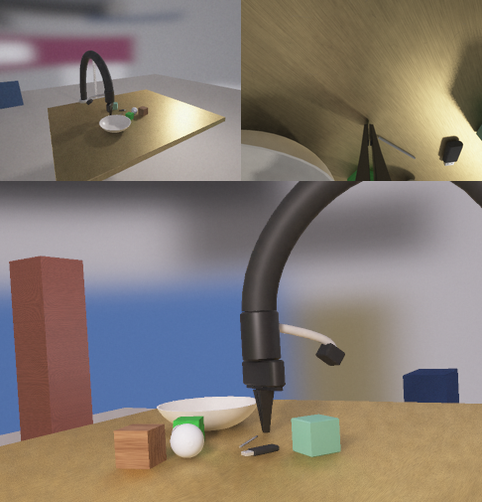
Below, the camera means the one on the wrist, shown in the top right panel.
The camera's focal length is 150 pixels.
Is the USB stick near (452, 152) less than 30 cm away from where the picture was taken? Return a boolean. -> True
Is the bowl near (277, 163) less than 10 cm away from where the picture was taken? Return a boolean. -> False
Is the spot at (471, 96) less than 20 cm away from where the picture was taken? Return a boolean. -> True
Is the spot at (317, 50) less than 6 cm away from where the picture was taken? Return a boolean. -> False
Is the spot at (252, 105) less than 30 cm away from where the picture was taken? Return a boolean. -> True
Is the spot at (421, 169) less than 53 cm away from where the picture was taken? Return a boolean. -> True
